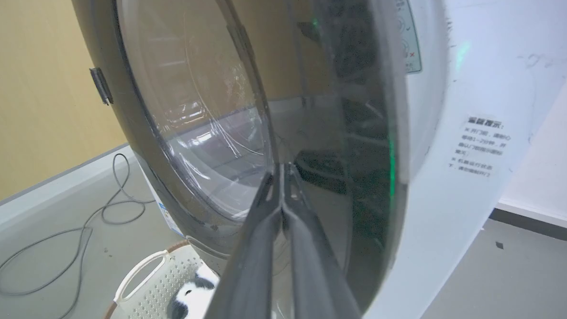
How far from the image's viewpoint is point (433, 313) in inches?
20.20

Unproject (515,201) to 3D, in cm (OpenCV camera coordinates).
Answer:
(65.7, 11.8, 65.3)

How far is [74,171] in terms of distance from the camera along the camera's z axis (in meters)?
0.945

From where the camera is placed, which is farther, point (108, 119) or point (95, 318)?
point (108, 119)

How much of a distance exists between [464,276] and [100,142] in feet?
4.479

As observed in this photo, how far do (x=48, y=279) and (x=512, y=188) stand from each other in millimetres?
1277

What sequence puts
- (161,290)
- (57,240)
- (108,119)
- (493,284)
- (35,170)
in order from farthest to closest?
(108,119)
(35,170)
(57,240)
(493,284)
(161,290)

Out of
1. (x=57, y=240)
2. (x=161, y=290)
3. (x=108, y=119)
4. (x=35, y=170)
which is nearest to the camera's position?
(x=161, y=290)

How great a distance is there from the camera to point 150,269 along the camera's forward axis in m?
0.477

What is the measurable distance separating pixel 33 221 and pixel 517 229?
1.531m

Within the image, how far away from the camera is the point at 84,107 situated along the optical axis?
0.890 m

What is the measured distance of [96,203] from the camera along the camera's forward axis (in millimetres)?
798

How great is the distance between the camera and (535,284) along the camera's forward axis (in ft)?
1.805

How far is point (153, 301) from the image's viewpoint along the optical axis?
18.39 inches

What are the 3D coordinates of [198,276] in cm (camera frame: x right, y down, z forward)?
(-19.0, 26.2, 51.7)

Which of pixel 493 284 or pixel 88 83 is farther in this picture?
pixel 88 83

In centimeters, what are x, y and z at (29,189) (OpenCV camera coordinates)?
(-95.6, 11.4, 82.1)

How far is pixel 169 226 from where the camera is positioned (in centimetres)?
70.9

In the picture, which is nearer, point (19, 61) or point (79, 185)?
point (19, 61)

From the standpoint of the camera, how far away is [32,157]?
2.573 feet

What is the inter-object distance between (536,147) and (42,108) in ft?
4.937

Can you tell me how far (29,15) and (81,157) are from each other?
523mm

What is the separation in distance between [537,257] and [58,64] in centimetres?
160.6
